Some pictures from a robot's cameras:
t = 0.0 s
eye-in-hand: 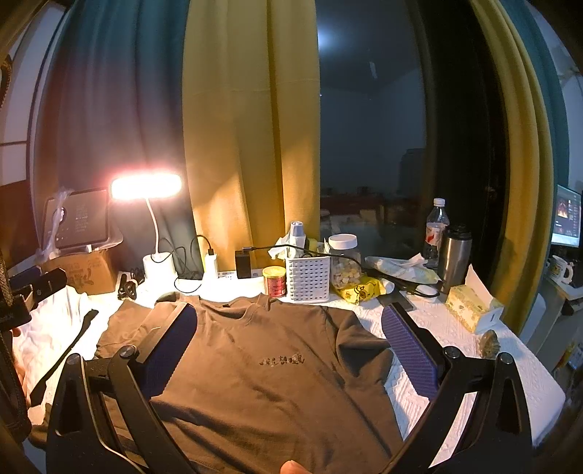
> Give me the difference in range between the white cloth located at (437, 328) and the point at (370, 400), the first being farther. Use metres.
0.120 meters
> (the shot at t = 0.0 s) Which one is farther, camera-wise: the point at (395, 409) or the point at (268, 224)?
the point at (268, 224)
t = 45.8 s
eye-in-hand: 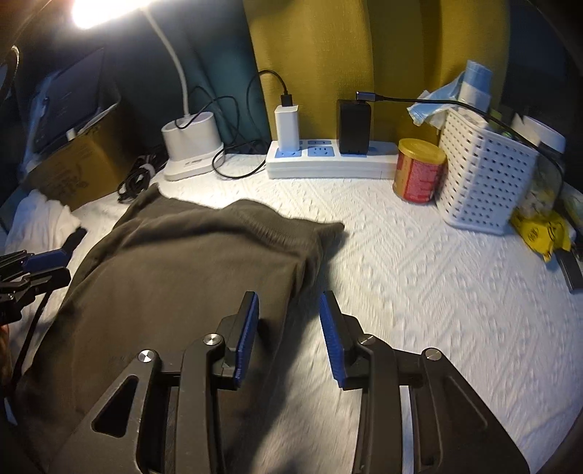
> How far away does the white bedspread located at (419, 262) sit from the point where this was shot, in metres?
0.176 meters
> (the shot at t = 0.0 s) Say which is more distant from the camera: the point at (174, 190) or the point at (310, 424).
the point at (174, 190)
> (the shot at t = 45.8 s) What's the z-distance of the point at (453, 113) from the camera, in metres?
0.160 meters
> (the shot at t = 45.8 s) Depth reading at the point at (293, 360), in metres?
0.134 meters
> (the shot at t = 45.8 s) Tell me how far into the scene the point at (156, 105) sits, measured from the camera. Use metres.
0.291 meters
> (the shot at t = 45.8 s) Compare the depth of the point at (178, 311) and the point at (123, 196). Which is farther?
the point at (123, 196)
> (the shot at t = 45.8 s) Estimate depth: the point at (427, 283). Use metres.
0.161 meters
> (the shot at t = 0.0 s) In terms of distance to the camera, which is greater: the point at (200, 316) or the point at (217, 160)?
the point at (217, 160)
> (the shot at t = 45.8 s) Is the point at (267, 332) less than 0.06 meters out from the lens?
nope
